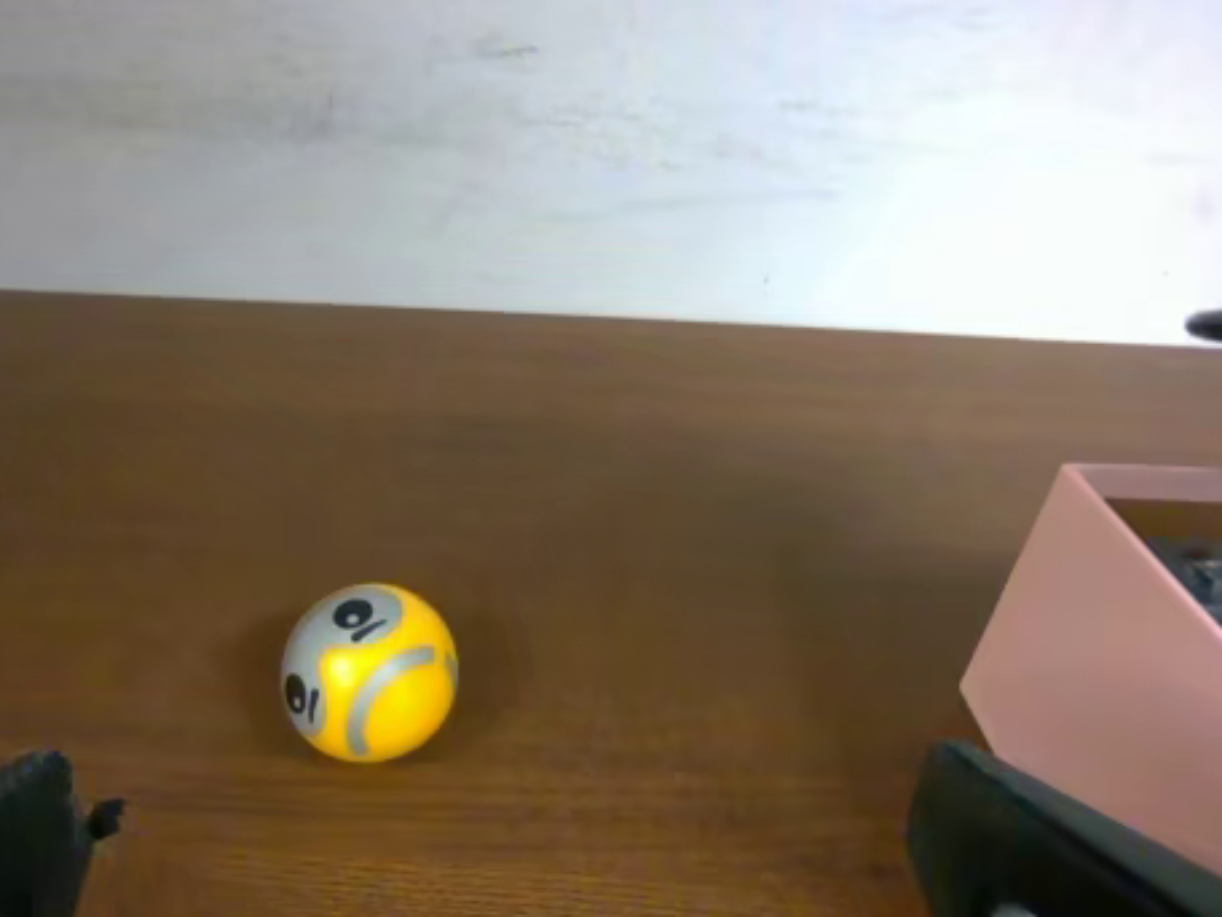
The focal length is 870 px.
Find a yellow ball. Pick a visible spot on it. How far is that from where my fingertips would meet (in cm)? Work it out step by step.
Where the fingertips would meet: at (499, 793), depth ≈ 9.5 cm
Yellow ball: at (371, 655), depth ≈ 27.4 cm
Ahead = object depth − fingertip depth = 27.4 − 9.5 = 17.9 cm
Right of the fingertips ≈ -4.2 cm
Down from the fingertips ≈ 2.0 cm
Total distance = √(ahead² + right² + down²) = √(17.9² + (-4.2)² + 2.0²) = 18.5 cm
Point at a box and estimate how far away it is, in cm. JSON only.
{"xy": [1126, 706], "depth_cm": 23.2}
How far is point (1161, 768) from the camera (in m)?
0.219
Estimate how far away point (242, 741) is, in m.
0.304
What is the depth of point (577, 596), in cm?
37.3
